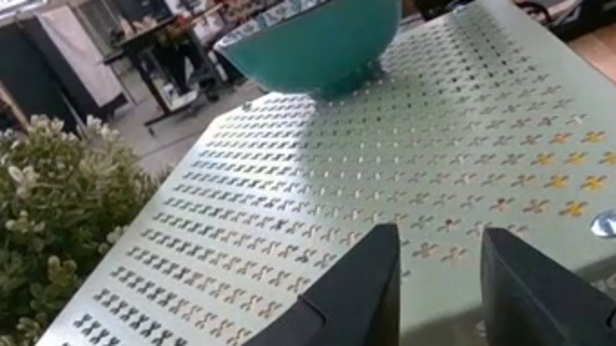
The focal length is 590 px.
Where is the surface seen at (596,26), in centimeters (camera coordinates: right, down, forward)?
(40.5, -20.7, 76.8)

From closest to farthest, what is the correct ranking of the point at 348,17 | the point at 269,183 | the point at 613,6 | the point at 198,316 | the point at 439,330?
the point at 439,330 → the point at 198,316 → the point at 269,183 → the point at 348,17 → the point at 613,6

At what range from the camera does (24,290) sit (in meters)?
0.348

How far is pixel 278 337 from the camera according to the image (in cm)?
6.7

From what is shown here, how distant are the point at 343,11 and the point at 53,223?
0.666ft

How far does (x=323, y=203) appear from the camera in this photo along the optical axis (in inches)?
7.56

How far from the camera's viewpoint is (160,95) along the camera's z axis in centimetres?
410.3

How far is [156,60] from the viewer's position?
4.140 m

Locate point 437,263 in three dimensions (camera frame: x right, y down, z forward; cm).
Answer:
(3.0, 2.1, 13.3)

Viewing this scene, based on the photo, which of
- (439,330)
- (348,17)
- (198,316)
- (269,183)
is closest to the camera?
(439,330)

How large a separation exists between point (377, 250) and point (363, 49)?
0.245m

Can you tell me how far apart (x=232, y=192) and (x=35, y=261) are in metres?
0.167

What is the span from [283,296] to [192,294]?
3.8 centimetres

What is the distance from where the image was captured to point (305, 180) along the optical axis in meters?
0.217

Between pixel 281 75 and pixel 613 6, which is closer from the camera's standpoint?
pixel 281 75

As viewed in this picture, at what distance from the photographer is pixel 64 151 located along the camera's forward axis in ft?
1.269

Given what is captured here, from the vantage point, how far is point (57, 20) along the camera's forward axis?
4.108 meters

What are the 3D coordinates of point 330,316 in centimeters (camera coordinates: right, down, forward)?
(0.3, 1.7, 7.0)

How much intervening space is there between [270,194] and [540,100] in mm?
102

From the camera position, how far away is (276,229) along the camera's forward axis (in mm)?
193

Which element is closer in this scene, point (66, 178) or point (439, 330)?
point (439, 330)

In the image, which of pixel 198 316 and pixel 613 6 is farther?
pixel 613 6

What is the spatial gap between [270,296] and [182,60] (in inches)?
163.98
